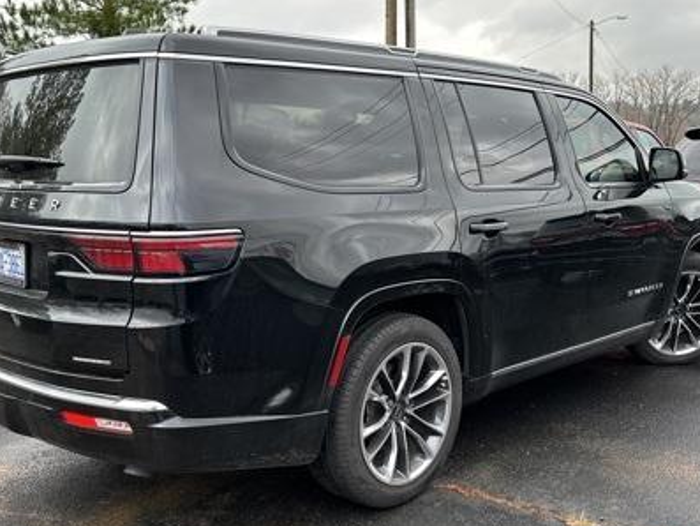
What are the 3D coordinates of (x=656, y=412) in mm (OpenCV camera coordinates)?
(1790, 870, 4819)

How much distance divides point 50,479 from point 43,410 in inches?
39.8

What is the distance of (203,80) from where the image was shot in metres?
2.96

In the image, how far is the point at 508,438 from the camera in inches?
173

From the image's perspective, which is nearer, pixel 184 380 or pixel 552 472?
pixel 184 380

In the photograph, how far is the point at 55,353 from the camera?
116 inches

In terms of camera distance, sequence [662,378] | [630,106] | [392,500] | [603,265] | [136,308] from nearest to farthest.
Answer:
[136,308] → [392,500] → [603,265] → [662,378] → [630,106]

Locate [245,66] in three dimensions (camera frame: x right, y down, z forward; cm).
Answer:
(-38, -72, 312)

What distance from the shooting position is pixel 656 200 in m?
5.05

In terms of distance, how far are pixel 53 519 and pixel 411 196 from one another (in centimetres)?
203

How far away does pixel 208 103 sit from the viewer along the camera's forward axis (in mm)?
2947

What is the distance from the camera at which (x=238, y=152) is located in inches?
117

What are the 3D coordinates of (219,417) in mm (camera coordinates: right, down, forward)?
(-459, 543, 2905)

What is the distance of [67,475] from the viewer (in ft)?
12.7

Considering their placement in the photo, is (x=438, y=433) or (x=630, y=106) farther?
(x=630, y=106)

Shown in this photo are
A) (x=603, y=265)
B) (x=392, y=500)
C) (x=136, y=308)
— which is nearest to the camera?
(x=136, y=308)

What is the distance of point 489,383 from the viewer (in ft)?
12.9

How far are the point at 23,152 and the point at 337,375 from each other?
1.50m

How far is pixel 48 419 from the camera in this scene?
300cm

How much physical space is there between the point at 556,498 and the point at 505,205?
1.36 m

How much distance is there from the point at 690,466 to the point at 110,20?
55.9ft

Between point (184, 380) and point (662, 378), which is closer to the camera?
point (184, 380)

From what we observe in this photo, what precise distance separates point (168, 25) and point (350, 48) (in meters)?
16.4
